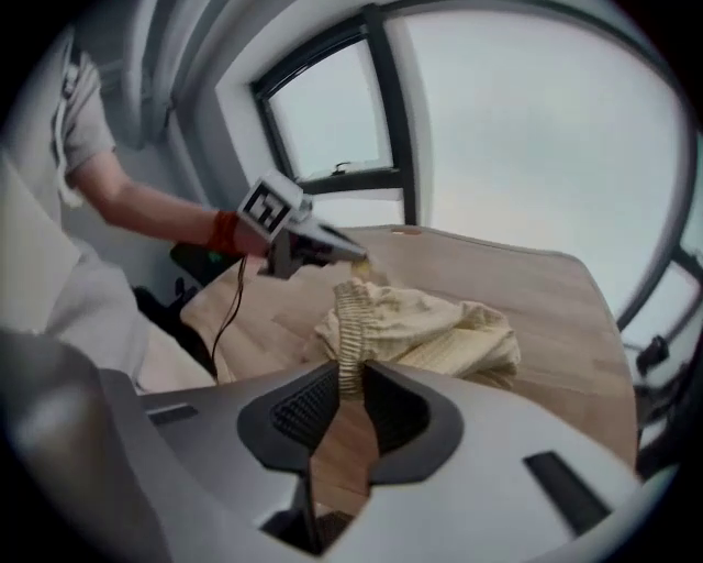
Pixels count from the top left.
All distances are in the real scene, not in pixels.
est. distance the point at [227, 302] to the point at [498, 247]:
91.4 centimeters
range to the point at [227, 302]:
48.7 centimeters
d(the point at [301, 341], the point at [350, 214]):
97.1 centimeters
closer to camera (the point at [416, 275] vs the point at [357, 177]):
the point at [416, 275]
